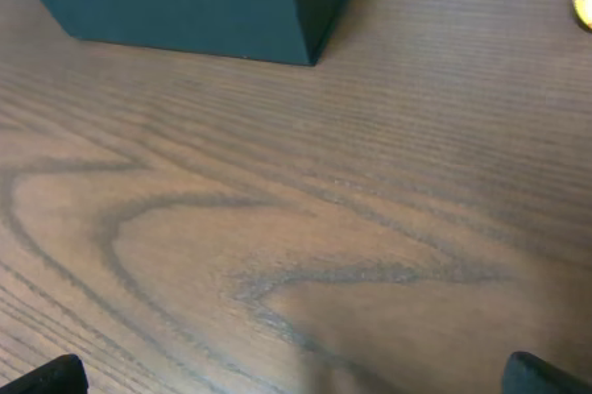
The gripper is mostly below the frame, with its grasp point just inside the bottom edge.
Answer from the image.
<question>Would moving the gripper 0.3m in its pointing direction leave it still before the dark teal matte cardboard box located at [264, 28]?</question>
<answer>no</answer>
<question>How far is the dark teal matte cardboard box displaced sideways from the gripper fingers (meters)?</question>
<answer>left: 0.015</answer>
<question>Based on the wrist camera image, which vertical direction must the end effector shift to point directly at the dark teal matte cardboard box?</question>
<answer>up</answer>
